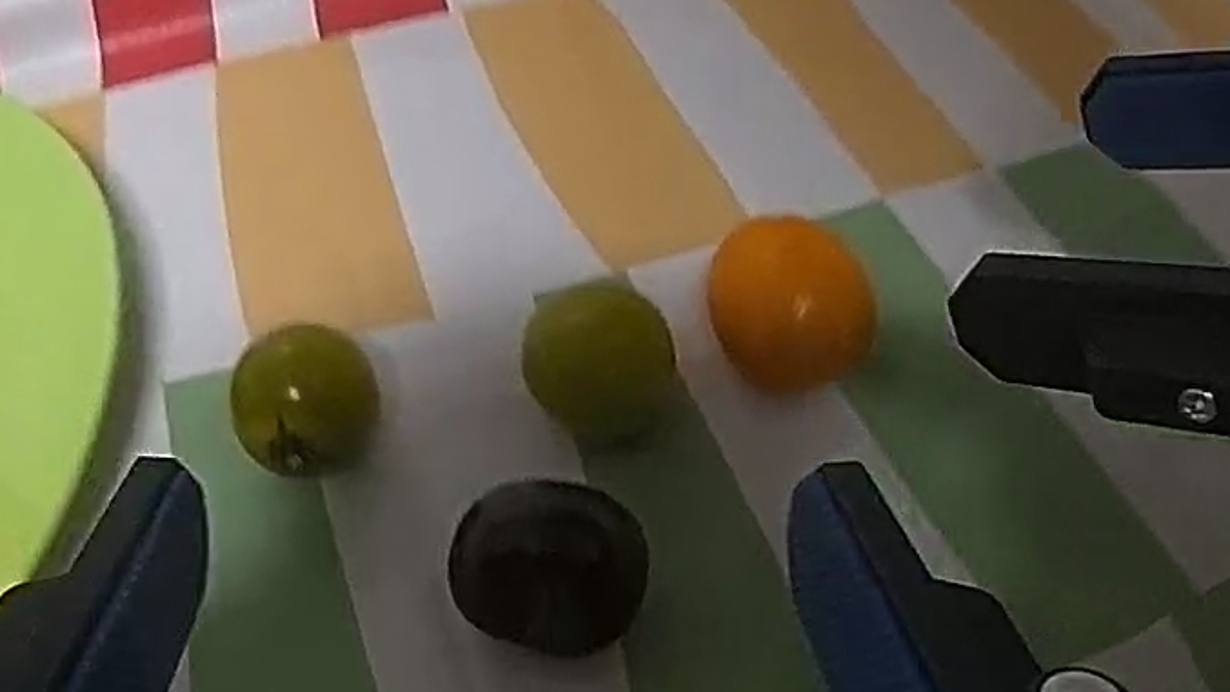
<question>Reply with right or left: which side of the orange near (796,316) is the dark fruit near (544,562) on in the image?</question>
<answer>left</answer>
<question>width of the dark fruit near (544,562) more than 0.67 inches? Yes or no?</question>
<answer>yes</answer>
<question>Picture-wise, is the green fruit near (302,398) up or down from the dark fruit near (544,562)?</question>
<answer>up</answer>
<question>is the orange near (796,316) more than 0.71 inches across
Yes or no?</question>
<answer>yes</answer>
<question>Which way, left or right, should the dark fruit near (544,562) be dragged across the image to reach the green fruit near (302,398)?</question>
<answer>left</answer>
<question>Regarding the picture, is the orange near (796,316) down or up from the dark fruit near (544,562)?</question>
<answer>up</answer>
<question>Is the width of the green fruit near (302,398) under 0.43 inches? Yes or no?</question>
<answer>no</answer>
